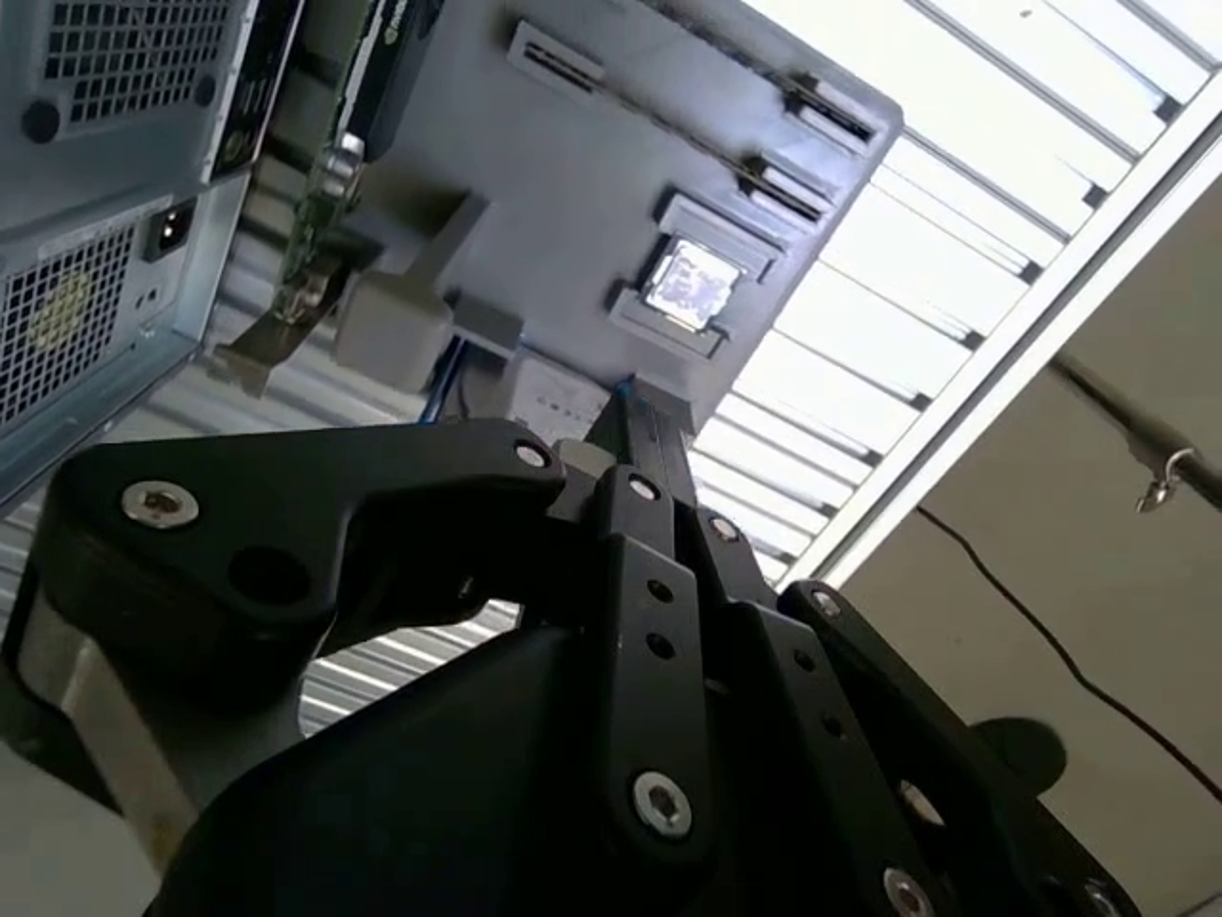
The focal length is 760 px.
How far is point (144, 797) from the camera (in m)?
0.064
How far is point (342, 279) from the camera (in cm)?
32.1
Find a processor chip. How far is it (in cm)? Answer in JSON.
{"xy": [694, 281], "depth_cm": 33.9}
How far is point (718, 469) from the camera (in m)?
0.413
